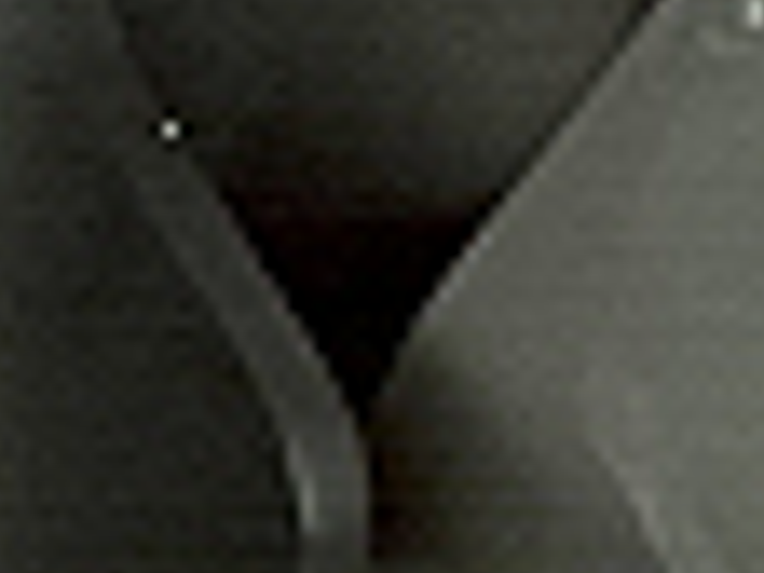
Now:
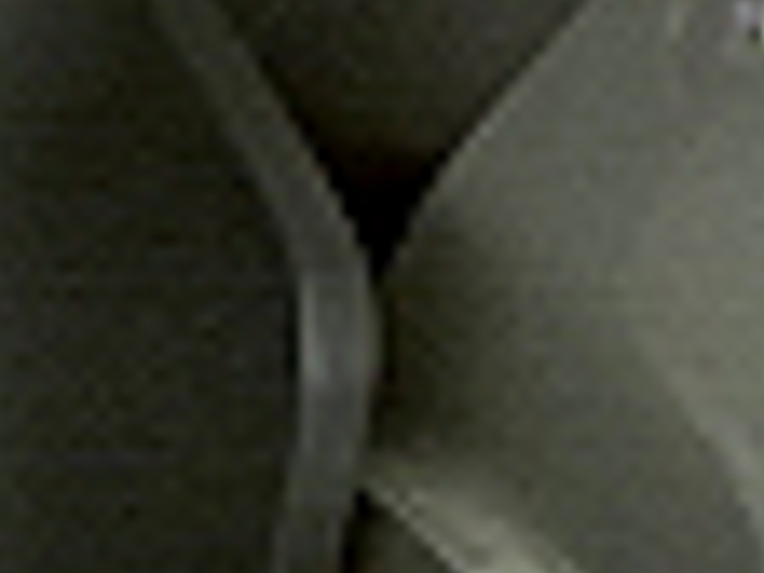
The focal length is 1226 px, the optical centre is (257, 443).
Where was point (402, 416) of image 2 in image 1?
[396, 545]
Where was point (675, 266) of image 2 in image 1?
[652, 401]
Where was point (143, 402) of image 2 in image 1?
[148, 550]
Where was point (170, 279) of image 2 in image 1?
[166, 435]
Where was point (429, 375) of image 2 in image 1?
[423, 500]
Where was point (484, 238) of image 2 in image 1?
[467, 369]
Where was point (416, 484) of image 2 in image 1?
out of view
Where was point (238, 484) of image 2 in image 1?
out of view
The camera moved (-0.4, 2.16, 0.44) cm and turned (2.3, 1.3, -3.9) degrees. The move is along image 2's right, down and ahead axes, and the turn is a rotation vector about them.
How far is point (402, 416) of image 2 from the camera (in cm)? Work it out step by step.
Same point in image 1: (396, 545)
Lens distortion: small
Corrected for the turn = (396, 545) rotated by (-2.3, -1.3, 3.9) degrees = (360, 603)
Shift in y = 603 − 416 = 187 px
Pixels from centre = 603 − 443 = 160 px
Depth = (focal length × move down − pixels from centre × move ahead) ÷ shift = (1226 × 2.16 − 160 × 0.44) ÷ 187 = (2648.16 − 70.4) ÷ 187 = 2577.76 ÷ 187 = 13.8 cm
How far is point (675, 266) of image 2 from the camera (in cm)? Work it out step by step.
Same point in image 1: (652, 401)
Lens distortion: small
Corrected for the turn = (652, 401) rotated by (-2.3, -1.3, 3.9) degrees = (622, 476)
Shift in y = 476 − 266 = 210 px
Pixels from centre = 476 − 443 = 33 px
Depth = (focal length × move down − pixels from centre × move ahead) ÷ shift = (1226 × 2.16 − 33 × 0.44) ÷ 210 = (2648.16 − 14.52) ÷ 210 = 2633.64 ÷ 210 = 12.5 cm
